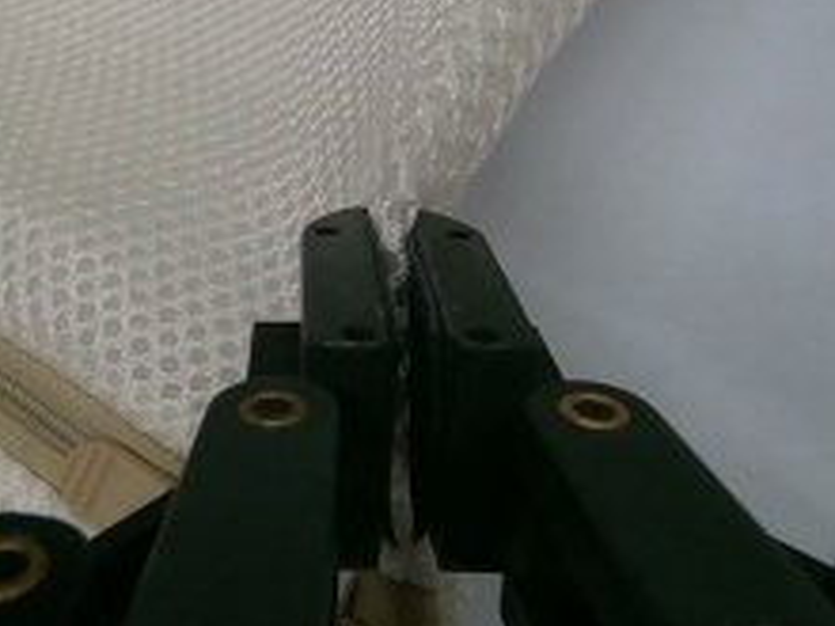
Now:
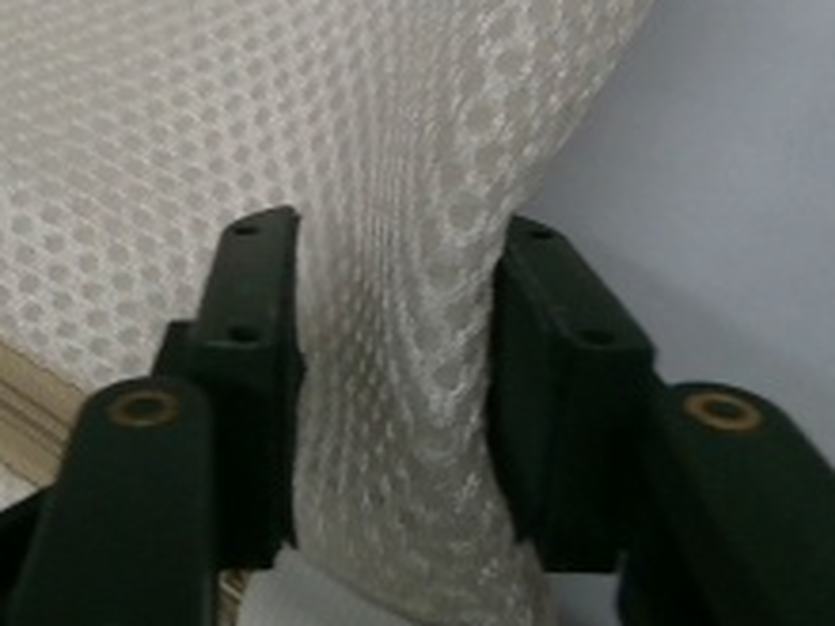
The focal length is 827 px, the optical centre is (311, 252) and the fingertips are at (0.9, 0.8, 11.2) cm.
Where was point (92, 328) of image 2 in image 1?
[109, 338]
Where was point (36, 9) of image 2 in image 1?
[59, 86]
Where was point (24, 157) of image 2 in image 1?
[48, 187]
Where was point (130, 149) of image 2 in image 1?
[139, 183]
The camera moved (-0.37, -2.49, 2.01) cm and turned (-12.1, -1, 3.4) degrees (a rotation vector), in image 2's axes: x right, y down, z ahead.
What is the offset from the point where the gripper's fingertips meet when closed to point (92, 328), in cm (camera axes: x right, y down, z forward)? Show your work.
Match in image 1: (109, 338)
Lens distortion: small
Without the rotation = (109, 338) rotated by (12.1, 1, -3.4) degrees = (125, 174)
Disparity in y = 174 − 328 = -154 px
Pixels from centre = 174 − 252 = -78 px
Depth = (focal length × move down − pixels from centre × move ahead) / disparity = (827 × (-2.49) − (-78) × 2.01) / (-154) = (-2059.23 − (-156.78)) / (-154) = -1902.45 / (-154) = 12.4 cm
Right of the camera = (x − centre x) × depth / focal length = (92 − 311) × 12.4 / 827 = -3.3 cm
Down from the camera = (y − centre y) × depth / focal length = (328 − 252) × 12.4 / 827 = 1.1 cm
Offset = (right, down, depth) − fingertips = (-3.3, 1.1, 12.4) − (0.9, 0.8, 11.2) = (-4.2, 0.3, 1.2) cm
If I closed now, would that point be between the fingertips? maybe
